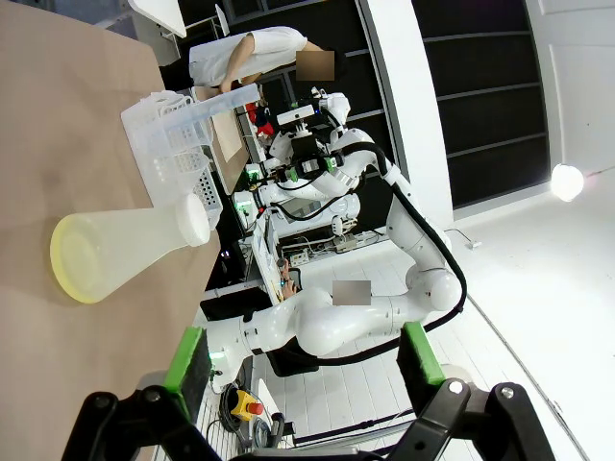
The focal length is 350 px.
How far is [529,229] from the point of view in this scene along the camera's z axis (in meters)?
4.24

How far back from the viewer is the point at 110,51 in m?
0.52

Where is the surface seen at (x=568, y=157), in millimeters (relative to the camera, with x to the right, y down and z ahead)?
(4354, -1302, 4500)

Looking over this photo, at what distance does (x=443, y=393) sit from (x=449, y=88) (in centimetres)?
505.1

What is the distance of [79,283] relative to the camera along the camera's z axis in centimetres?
33.5

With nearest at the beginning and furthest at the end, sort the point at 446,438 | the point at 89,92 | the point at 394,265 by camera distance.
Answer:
the point at 446,438, the point at 89,92, the point at 394,265

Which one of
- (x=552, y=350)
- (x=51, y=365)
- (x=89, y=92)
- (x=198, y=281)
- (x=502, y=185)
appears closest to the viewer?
(x=51, y=365)

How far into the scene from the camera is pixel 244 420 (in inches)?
37.60

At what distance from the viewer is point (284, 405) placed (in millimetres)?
2987

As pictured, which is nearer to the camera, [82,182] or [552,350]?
[82,182]

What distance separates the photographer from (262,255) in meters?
2.07

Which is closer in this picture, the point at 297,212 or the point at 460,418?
the point at 460,418

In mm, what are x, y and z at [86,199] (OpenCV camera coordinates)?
(-289, -49, 391)

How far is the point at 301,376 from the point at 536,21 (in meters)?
6.01

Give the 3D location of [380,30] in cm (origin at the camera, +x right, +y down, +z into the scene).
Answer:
(92.7, -258.3, 376.0)

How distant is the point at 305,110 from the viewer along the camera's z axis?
67.7 centimetres

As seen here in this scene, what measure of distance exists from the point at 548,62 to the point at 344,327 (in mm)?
5767

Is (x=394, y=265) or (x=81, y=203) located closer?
(x=81, y=203)

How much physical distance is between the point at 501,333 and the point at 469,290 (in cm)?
80.4

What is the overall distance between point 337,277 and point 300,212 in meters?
1.95

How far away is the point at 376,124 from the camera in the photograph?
4619 millimetres

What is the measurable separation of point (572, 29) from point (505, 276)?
373.7cm

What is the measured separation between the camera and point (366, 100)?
447.8 cm
